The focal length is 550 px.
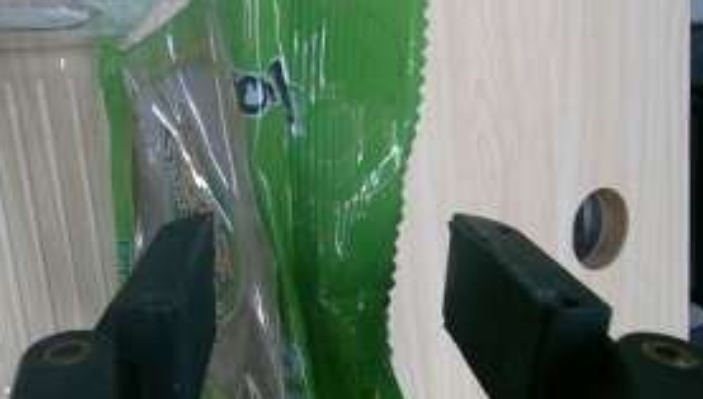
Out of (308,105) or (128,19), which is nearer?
(308,105)

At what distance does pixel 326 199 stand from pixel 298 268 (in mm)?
13

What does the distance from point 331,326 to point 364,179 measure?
2.4cm

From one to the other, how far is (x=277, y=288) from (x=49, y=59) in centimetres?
15.5

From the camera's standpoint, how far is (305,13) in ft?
0.283

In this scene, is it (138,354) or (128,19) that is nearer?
(138,354)

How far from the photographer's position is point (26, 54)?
0.185m

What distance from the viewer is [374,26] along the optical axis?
3.45 inches

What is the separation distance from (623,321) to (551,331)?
0.333 meters

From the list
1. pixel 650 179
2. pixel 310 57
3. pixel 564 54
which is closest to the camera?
pixel 310 57

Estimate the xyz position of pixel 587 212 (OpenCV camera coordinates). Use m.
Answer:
(0.136, 0.008, 0.341)

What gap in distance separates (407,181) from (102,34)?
0.150 m

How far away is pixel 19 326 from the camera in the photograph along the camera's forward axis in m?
0.191

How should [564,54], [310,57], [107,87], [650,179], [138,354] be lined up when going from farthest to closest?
[650,179]
[564,54]
[107,87]
[310,57]
[138,354]

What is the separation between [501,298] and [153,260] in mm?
52

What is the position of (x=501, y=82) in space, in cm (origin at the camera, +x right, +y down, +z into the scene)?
(7.5, -6.0, 29.6)

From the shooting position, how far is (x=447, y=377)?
300 millimetres

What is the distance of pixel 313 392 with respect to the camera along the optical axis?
93 mm

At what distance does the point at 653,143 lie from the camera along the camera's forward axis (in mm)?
362

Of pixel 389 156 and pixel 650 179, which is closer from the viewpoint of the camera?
pixel 389 156

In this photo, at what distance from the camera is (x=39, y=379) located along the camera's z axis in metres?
0.055

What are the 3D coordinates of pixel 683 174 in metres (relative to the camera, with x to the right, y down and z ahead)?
(0.210, -0.016, 0.381)

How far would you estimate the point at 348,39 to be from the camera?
0.088 metres
